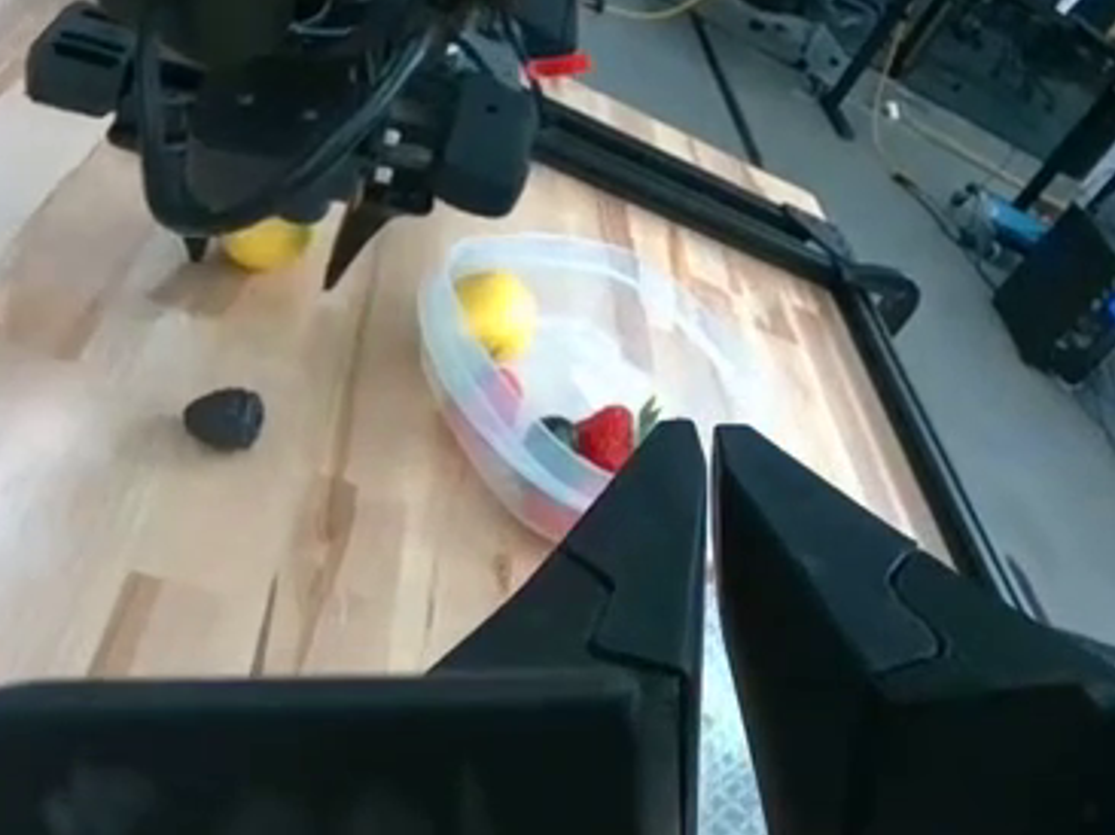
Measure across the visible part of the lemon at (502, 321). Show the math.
Real span ≈ 4.1 cm
Opposite edges: (490, 273), (512, 358)
Apparent span = sqrt((512 - 490)^2 + (358 - 273)^2) = 88 px
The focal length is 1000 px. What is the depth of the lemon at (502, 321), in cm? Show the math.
Distance = focal length * real span / apparent span = 1000 * 4.1 / 88 = 46.6 cm
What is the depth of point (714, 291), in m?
0.67
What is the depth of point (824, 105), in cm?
483.7
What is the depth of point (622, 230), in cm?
67.5
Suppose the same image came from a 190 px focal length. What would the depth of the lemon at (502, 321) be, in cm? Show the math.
Distance = focal length * real span / apparent span = 190 * 4.1 / 88 = 8.9 cm
